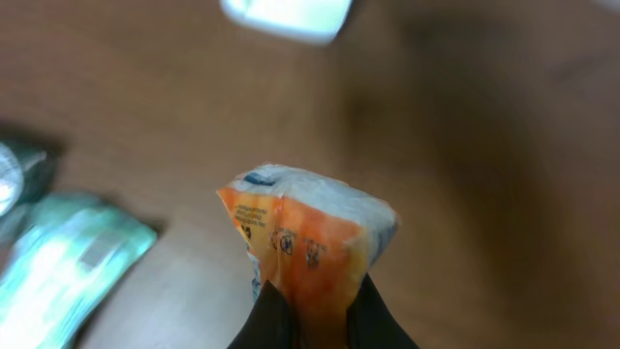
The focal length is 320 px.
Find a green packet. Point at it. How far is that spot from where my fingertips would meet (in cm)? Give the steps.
Where the fingertips would meet: pixel (306, 288), depth: about 9.5 cm
Green packet: pixel (82, 241), depth: about 20.1 cm
Ahead = object depth - fingertip depth = 20.1 - 9.5 = 10.6 cm
Right of the fingertips: about -14.5 cm
Down from the fingertips: about 1.0 cm
Distance = sqrt(ahead^2 + right^2 + down^2) = sqrt(10.6^2 + (-14.5)^2 + 1.0^2) = 18.0 cm
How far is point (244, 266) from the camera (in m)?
0.237
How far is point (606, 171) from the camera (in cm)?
26.8
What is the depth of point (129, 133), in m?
0.233
